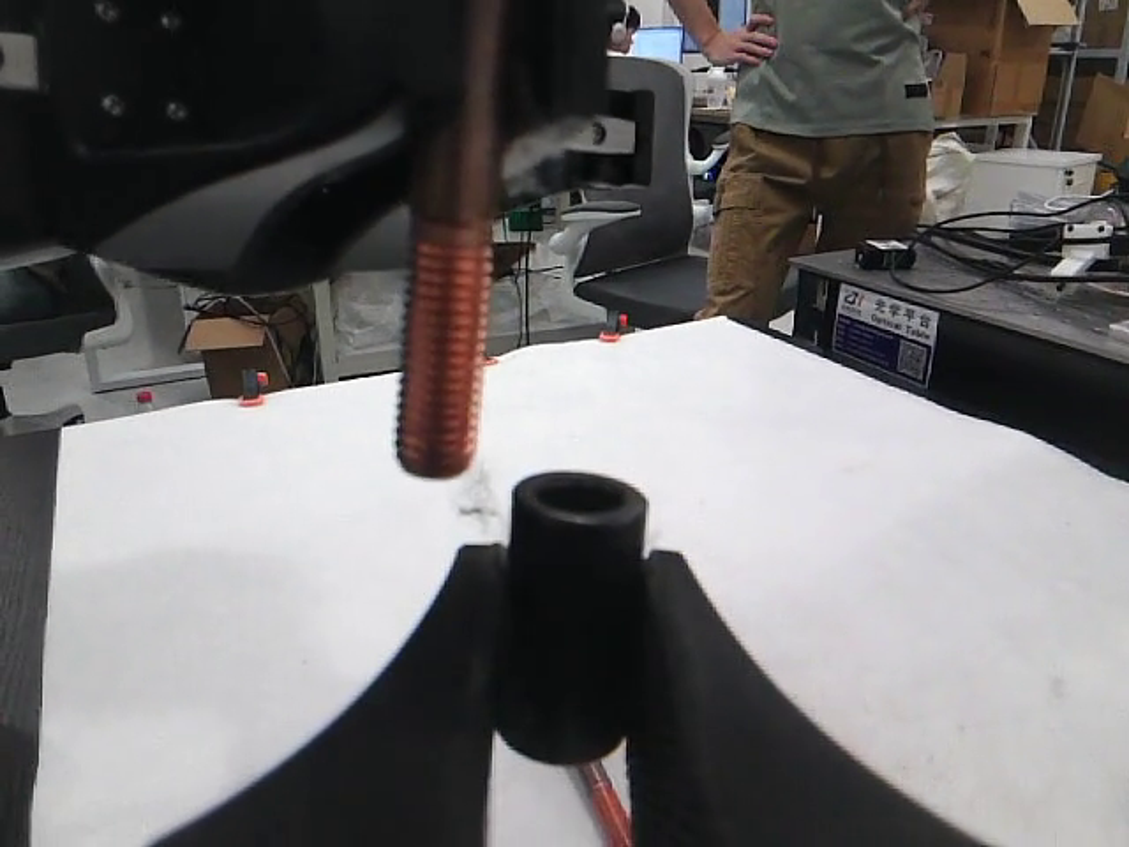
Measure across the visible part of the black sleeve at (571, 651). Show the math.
Physical span ≈ 3.8 cm
Opposite edges: (562, 765), (586, 473)
Span in the image = √((586 - 562)² + (765 - 473)²) = 293 px
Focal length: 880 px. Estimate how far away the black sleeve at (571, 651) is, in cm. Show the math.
Distance = focal length · physical span / span in the image = 880 · 3.8 / 293 = 11.4 cm
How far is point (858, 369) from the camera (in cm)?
88.9
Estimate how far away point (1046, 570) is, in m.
0.481
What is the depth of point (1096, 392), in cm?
66.1
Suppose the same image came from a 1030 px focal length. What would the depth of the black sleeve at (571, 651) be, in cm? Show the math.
Distance = focal length · physical span / span in the image = 1030 · 3.8 / 293 = 13.4 cm
